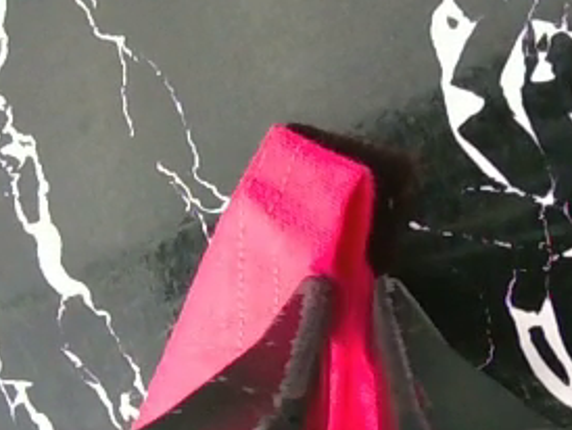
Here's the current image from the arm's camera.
Tell me how far into the scene the spot at <295, 401> sits, measured from the camera. Answer: approx. 10.2 cm
The spot at <128, 161> or the spot at <328, 59>, farther from camera? Answer: the spot at <128, 161>
What's the distance from my viewpoint to the spot at <211, 299>? Answer: approx. 16.4 cm
What's the camera depth reading for the spot at <224, 316>? Answer: approx. 16.2 cm
Camera distance of the spot at <351, 418>? Answer: approx. 14.5 cm
